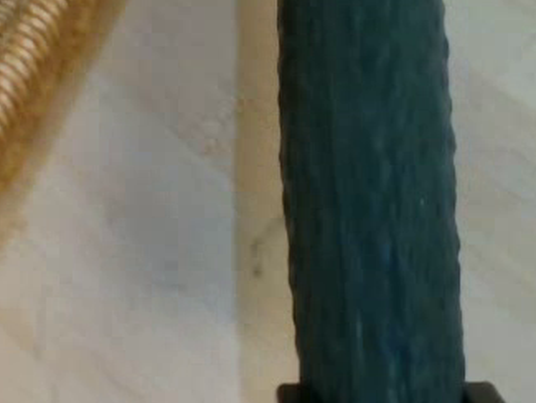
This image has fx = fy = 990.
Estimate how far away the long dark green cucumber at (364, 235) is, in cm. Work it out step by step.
Real size ~ 2.8 cm
Edge pixels: (291, 241), (455, 228)
Apparent size = sqrt((455 - 291)**2 + (241 - 228)**2) = 165 px
Distance from the camera = focal length * real size / apparent size = 990 * 2.8 / 165 = 16.8 cm
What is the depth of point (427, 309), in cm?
16.6
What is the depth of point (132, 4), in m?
0.316
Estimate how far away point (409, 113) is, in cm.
17.0
